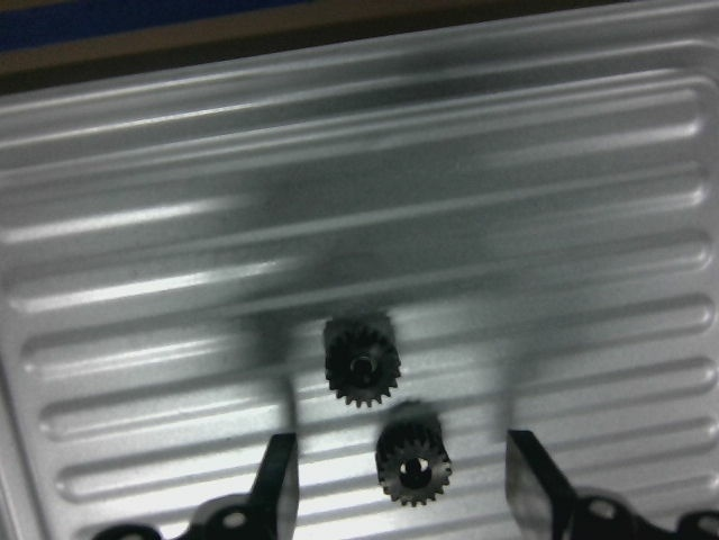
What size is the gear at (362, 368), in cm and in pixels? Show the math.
True size ≈ 2.2 cm
Edges: (362, 326), (362, 402)
Size in pixels = 402 - 326 = 76 px
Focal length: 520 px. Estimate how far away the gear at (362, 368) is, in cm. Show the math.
Depth = focal length * true size / size in pixels = 520 * 2.2 / 76 = 15.1 cm
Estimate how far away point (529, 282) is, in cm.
15.7
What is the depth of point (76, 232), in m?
0.148
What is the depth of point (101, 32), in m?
0.141
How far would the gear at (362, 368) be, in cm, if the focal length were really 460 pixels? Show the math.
Depth = focal length * true size / size in pixels = 460 * 2.2 / 76 = 13.3 cm
